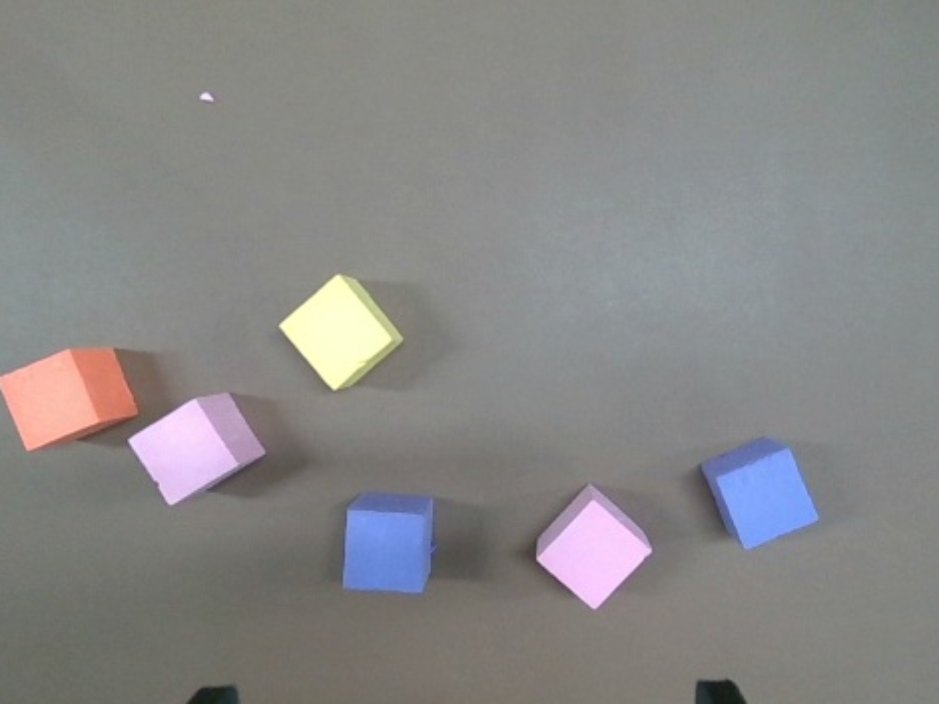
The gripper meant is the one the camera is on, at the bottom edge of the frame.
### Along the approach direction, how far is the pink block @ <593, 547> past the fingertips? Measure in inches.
Approx. 15.7 in.

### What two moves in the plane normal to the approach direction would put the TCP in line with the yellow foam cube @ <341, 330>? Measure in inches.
Left: 4.6 in / up: 2.9 in.

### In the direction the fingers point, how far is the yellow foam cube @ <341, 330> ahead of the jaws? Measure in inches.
Approx. 16.2 in.

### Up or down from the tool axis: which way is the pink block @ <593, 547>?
Down.

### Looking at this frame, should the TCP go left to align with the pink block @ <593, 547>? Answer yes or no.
No.

